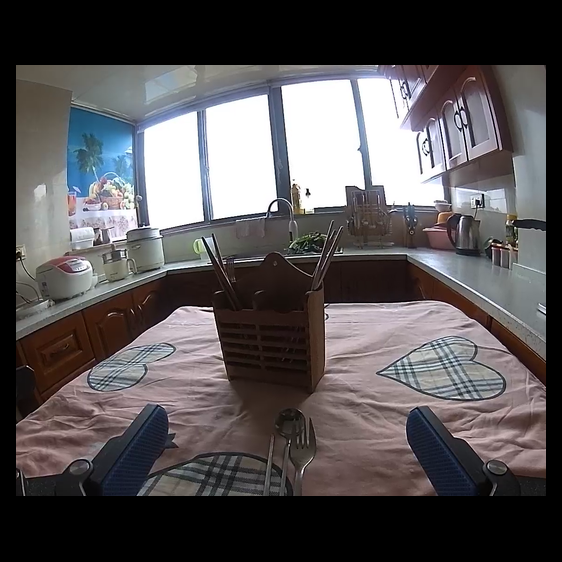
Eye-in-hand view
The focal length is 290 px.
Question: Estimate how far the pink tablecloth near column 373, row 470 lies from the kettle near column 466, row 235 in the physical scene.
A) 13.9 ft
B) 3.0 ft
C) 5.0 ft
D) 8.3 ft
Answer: C

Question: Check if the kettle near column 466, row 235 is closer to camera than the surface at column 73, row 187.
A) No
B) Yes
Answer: B

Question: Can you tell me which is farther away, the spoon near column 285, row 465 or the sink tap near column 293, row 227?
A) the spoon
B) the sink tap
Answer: B

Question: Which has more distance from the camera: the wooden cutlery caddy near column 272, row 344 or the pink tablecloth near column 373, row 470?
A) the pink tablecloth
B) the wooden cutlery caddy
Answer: B

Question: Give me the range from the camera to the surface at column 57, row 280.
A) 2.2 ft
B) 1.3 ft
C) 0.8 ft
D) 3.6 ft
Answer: D

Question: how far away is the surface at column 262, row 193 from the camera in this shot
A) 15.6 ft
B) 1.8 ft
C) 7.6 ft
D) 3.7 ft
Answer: C

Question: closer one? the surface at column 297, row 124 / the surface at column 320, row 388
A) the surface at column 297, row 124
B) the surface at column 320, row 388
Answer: B

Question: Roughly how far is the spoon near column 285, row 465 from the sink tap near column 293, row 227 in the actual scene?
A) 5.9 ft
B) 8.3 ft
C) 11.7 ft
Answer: A

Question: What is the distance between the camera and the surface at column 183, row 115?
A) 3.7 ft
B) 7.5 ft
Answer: B

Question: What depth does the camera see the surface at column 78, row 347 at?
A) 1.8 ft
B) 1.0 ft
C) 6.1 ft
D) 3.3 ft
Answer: D

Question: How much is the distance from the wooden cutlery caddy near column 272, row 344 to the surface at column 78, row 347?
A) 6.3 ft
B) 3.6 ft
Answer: B

